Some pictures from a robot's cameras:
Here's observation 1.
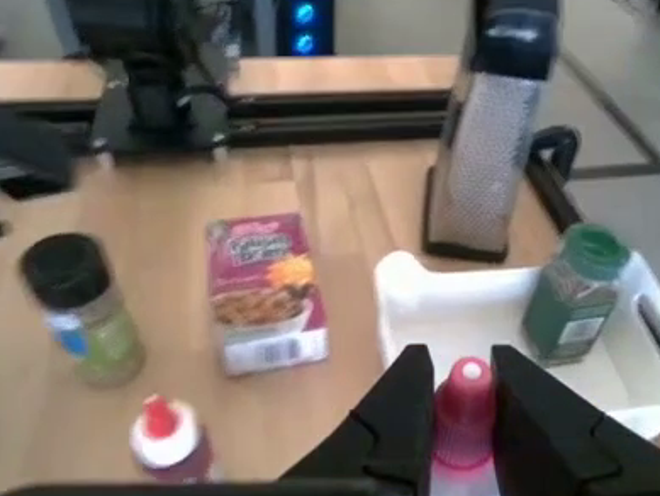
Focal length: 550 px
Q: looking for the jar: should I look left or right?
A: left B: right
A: A
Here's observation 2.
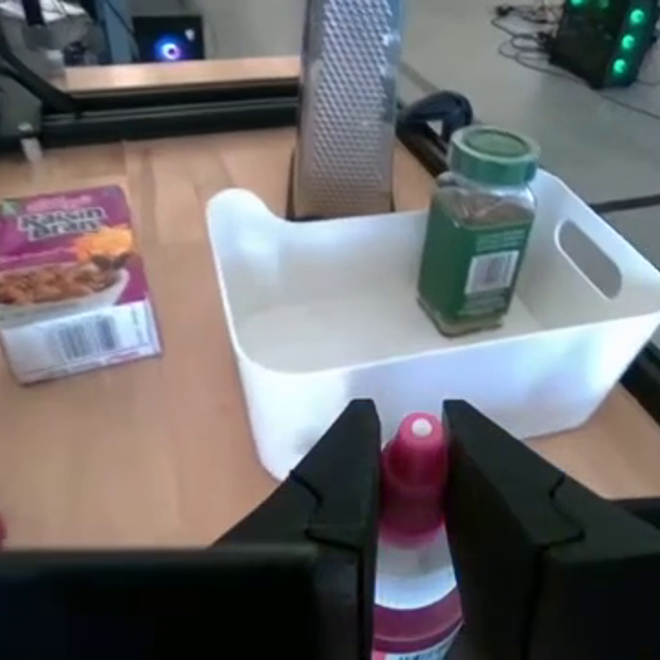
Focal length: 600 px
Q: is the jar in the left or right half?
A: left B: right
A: B
